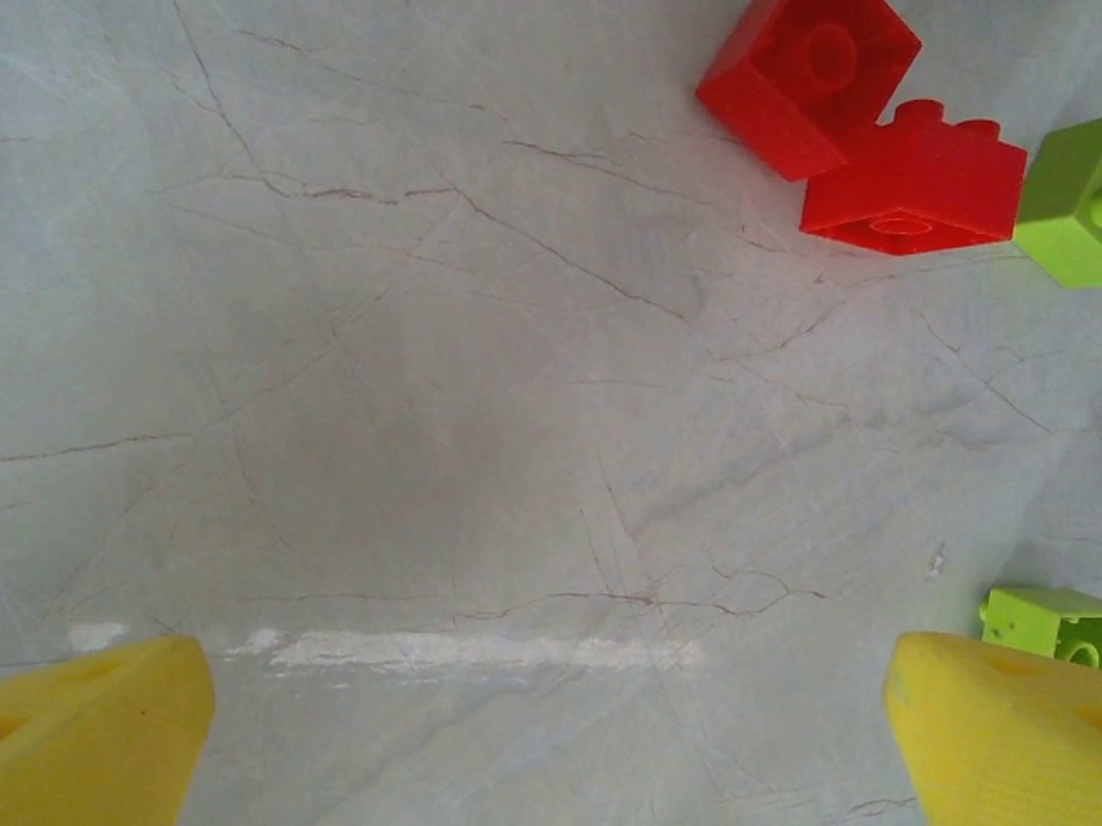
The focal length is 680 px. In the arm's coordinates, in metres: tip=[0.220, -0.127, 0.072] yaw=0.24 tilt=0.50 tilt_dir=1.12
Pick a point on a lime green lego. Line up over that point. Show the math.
Lime green lego: at (1058, 231)
Where the gripper would land: (457, 560)
Error right in the picture: about 0.152 m
Error up in the picture: about 0.076 m
Picture right, in the arm's axes = (cos(yaw), sin(yaw)) = (cos(0.24), sin(0.24)) = (0.971, 0.238)
Picture up, in the arm's axes = (-sin(yaw), cos(yaw)) = (-0.238, 0.971)
Move = error right * picture right + error up * picture up = 0.152 * (0.971, 0.238) + 0.076 * (-0.238, 0.971) = (0.130, 0.110) m
New position = tip + move = (0.220, -0.127) + (0.130, 0.110) = (0.350, -0.017) m
Length of the move = sqrt(0.130^2 + 0.110^2) = 0.170 m
Lined up to begin with (within 0.02 m)? 0.170 >= 0.02, so no
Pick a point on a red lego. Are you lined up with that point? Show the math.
Red lego: at (927, 184)
Where the gripper would land: (457, 560)
Error right in the picture: about 0.089 m
Error up in the picture: about 0.078 m
Picture right, in the arm's axes = (cos(yaw), sin(yaw)) = (cos(0.24), sin(0.24)) = (0.971, 0.238)
Picture up, in the arm's axes = (-sin(yaw), cos(yaw)) = (-0.238, 0.971)
Move = error right * picture right + error up * picture up = 0.089 * (0.971, 0.238) + 0.078 * (-0.238, 0.971) = (0.068, 0.097) m
New position = tip + move = (0.220, -0.127) + (0.068, 0.097) = (0.288, -0.030) m
Length of the move = sqrt(0.068^2 + 0.097^2) = 0.118 m
Lined up (within 0.02 m)? 0.118 >= 0.02, so no
